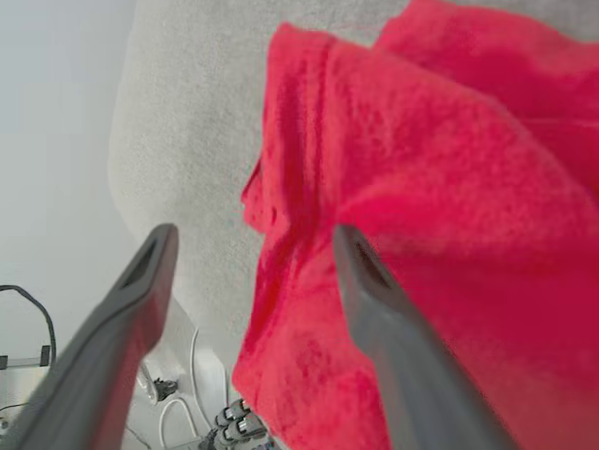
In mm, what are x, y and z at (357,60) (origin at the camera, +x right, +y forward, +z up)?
(18, 126, 53)

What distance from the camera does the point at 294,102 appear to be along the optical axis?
0.14m

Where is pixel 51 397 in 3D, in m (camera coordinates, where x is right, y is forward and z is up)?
(-0.039, 0.057, -0.028)

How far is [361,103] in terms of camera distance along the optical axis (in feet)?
0.41

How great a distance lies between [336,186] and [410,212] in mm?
27

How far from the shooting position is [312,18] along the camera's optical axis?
0.633ft

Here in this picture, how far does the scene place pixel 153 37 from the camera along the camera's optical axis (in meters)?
0.34

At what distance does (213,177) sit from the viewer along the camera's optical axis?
25.2cm

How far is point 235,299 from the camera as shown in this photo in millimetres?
237

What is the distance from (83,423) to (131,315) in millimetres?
22

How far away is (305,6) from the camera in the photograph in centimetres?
19.7

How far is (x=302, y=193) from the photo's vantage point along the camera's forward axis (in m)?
0.15

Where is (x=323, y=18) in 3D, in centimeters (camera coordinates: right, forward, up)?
(1.1, 18.7, 10.0)

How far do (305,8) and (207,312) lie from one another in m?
0.19

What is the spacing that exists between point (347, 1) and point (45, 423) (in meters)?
0.19

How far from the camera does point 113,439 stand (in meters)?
0.06
